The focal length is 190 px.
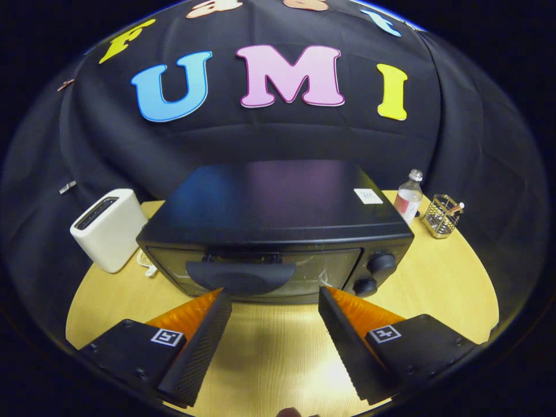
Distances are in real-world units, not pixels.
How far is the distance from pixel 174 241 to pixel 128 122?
77.3 cm

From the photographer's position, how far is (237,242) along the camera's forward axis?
6.67 inches

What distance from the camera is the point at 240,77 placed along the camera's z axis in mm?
512

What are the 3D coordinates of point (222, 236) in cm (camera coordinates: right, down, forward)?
(-5.4, 3.1, 17.6)

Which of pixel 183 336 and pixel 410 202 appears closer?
pixel 183 336

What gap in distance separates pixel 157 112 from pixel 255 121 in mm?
402

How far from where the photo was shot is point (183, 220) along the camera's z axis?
0.653ft

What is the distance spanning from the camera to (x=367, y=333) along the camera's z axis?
0.214 feet

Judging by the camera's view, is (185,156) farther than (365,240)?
Yes

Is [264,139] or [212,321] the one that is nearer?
[212,321]

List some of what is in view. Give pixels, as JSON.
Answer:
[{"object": "door handle", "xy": [241, 275]}, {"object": "tabletop", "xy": [446, 284]}]

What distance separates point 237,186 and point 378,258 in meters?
0.211

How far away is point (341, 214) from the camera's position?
7.85 inches

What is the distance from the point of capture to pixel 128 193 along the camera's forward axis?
1.216 ft

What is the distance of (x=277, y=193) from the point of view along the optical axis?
23.9 centimetres

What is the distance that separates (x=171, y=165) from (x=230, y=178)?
1.871ft

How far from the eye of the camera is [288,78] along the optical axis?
0.526m

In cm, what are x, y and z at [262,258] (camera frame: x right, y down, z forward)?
(-1.5, 5.6, 17.8)
